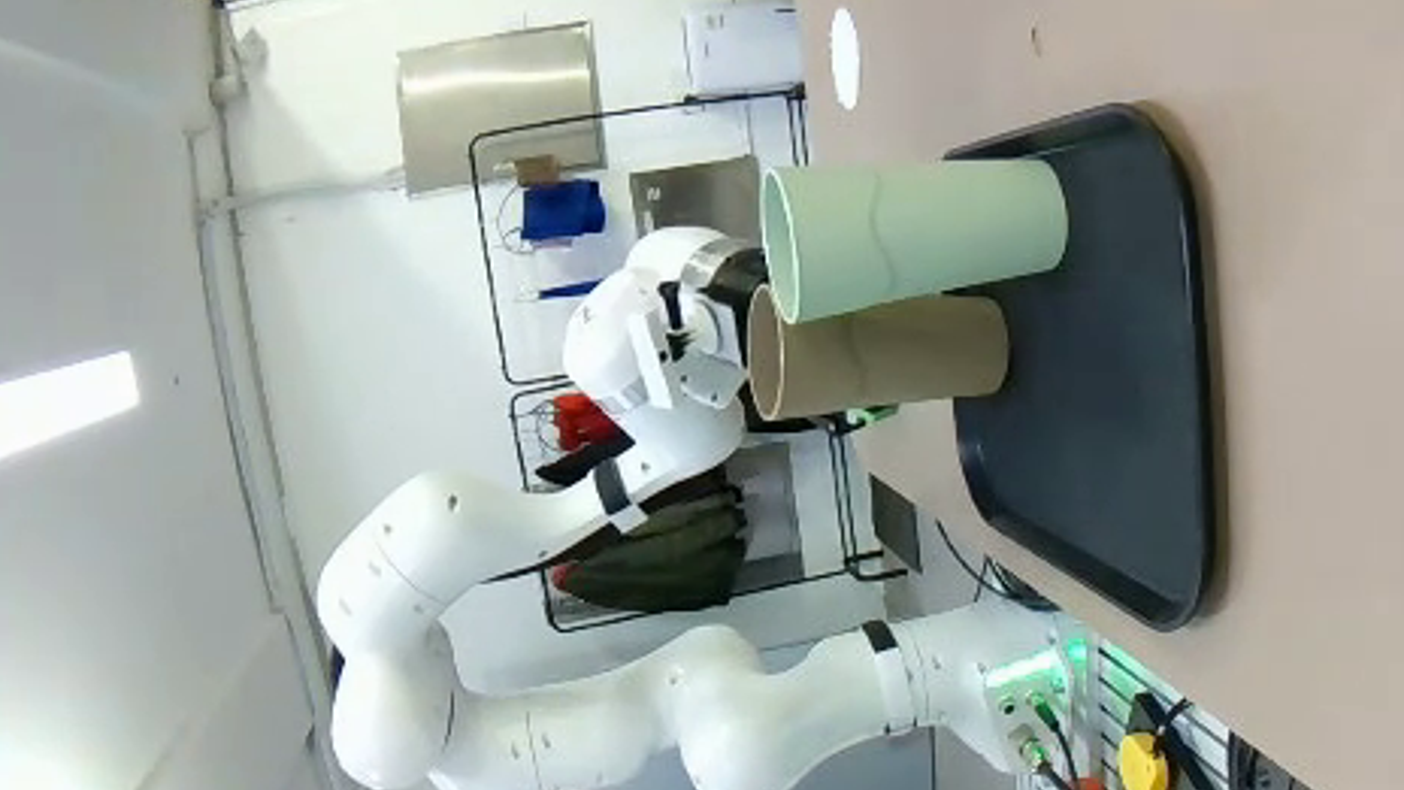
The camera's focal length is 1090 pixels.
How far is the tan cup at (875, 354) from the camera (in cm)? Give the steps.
Actual span ≈ 16.8 cm
Opposite edges: (748, 354), (1006, 354)
Span in pixels = 1006 - 748 = 258 px
Distance = focal length * actual span / span in pixels = 1090 * 16.8 / 258 = 71.0 cm
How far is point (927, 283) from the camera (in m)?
0.580
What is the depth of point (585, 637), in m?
4.397
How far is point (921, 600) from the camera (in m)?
4.333
